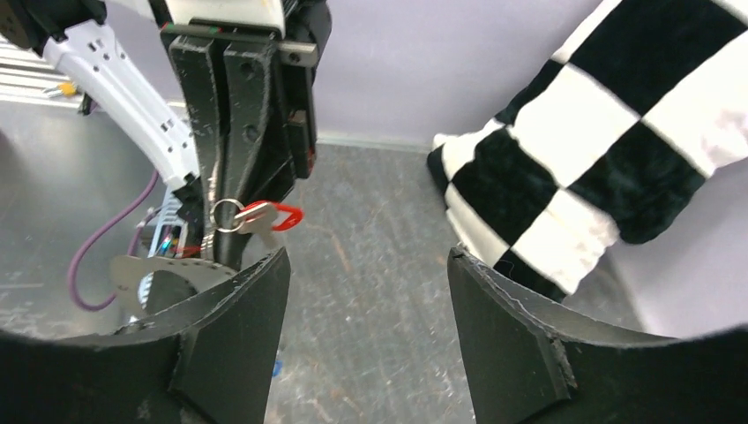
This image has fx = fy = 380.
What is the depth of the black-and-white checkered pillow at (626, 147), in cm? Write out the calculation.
Real size ≈ 30.8 cm
Endpoints: (553, 56), (678, 212)
Size in pixels = sqrt((678 - 553)^2 + (212 - 56)^2) = 200 px
Distance = focal length * real size / size in pixels = 380 * 30.8 / 200 = 58.5 cm
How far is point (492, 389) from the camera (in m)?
0.097
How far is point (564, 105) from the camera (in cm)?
57.5
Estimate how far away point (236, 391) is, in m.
0.093
